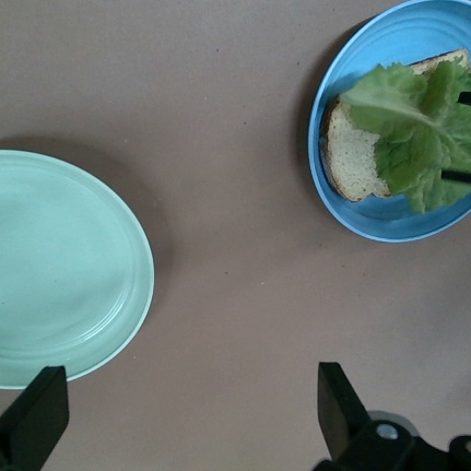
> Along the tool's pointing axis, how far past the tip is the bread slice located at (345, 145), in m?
0.186
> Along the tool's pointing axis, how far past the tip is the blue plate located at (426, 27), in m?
0.184
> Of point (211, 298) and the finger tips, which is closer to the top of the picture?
point (211, 298)
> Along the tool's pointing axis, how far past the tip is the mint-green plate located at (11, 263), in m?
0.165
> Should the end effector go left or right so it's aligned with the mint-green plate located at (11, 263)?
left
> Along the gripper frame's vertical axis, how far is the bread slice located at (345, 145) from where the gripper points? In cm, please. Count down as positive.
-10.1
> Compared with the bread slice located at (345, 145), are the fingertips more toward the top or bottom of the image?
bottom
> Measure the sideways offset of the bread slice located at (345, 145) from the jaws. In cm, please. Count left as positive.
-11.0
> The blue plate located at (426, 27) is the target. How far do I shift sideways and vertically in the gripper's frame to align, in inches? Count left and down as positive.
[-6.7, -7.6]
